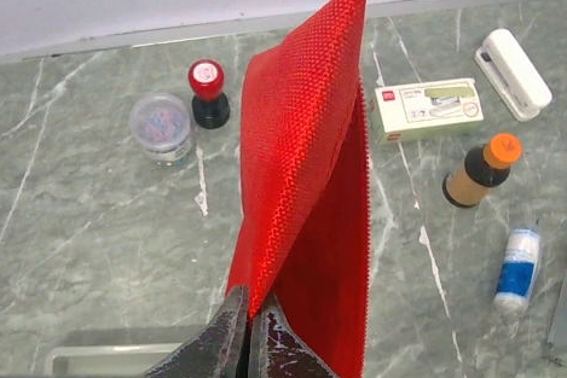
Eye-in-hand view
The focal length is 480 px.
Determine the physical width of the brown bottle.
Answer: 1.7 inches.
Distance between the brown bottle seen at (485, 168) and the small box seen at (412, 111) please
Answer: 4.2 inches.
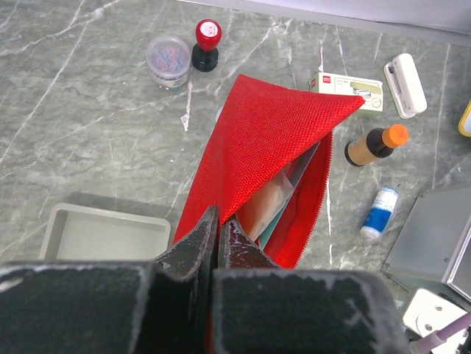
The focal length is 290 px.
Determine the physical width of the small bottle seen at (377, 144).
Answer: 1.7 inches.
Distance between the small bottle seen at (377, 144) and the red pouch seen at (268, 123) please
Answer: 12.2 inches.
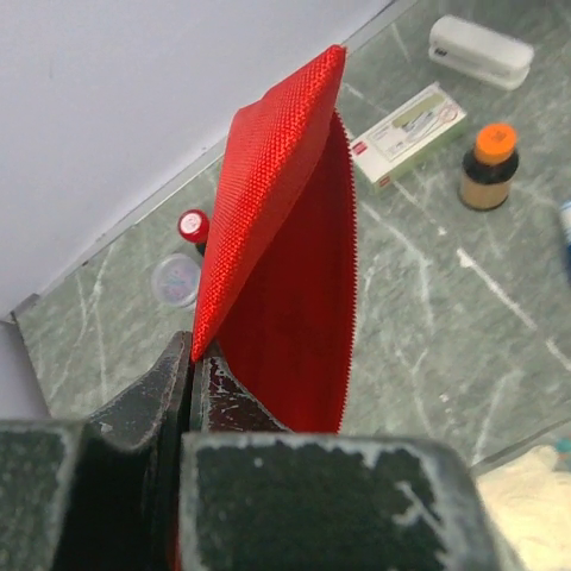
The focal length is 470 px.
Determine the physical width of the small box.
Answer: 2.3 inches.
